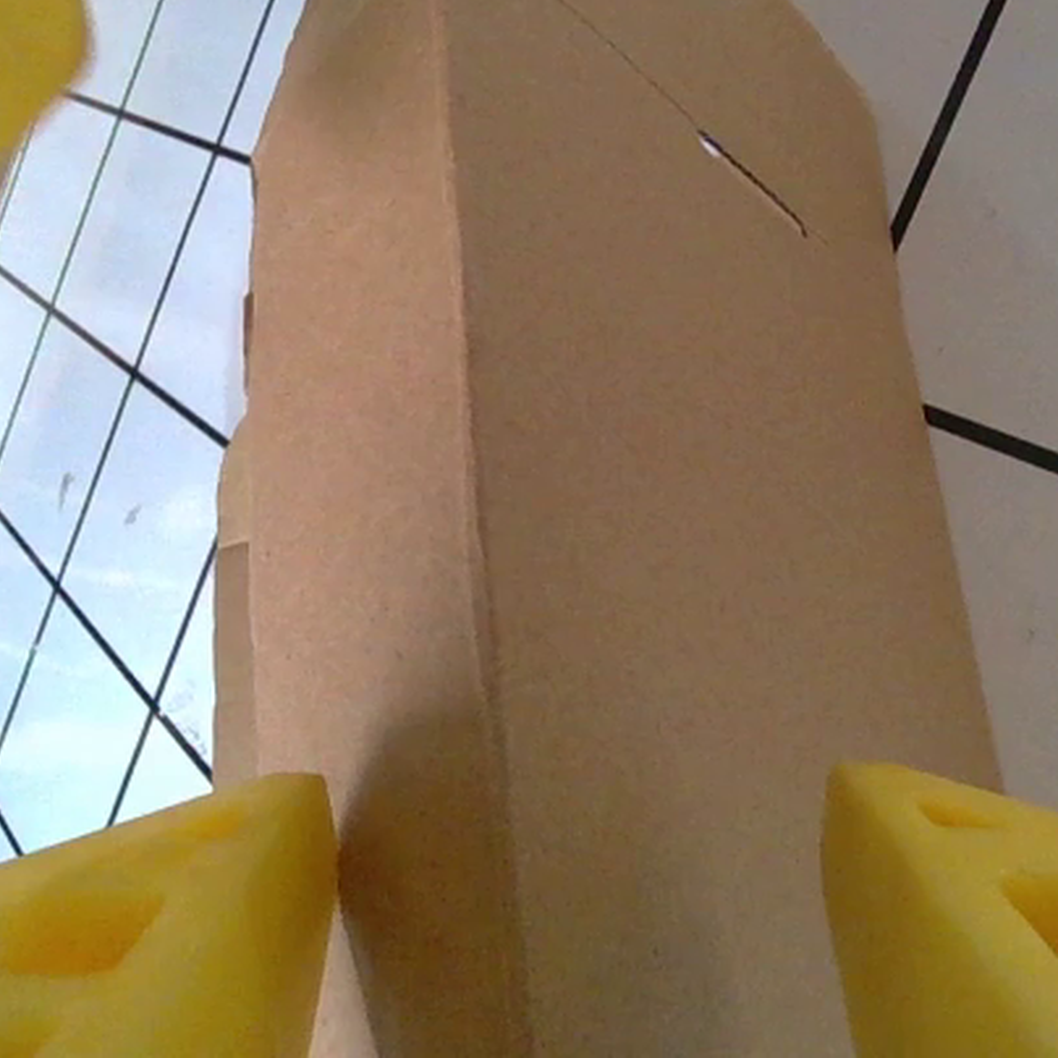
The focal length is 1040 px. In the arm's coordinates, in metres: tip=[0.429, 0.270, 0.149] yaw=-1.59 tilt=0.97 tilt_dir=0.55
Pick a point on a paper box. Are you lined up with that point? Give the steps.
Paper box: at (606, 456)
Spot straight below the gripper: (574, 822)
Offset right in the picture ≈ 0.001 m
Offset up in the picture ≈ 0.035 m
Picture right, in the arm's axes = (cos(yaw), sin(yaw)) = (cos(-1.59), sin(-1.59)) = (-0.019, -1.000)
Picture up, in the arm's axes = (-sin(yaw), cos(yaw)) = (1.000, -0.019)
Move = offset right × picture right + offset up × picture up = 0.001 × (-0.019, -1.000) + 0.035 × (1.000, -0.019) = (0.035, -0.002) m
Goal = tip + move = (0.429, 0.270) + (0.035, -0.002) = (0.464, 0.268) m
Length of the move = √(0.035² + (-0.002)²) = 0.035 m
Lined up (within 0.02 m)? 0.035 ≥ 0.02, so no
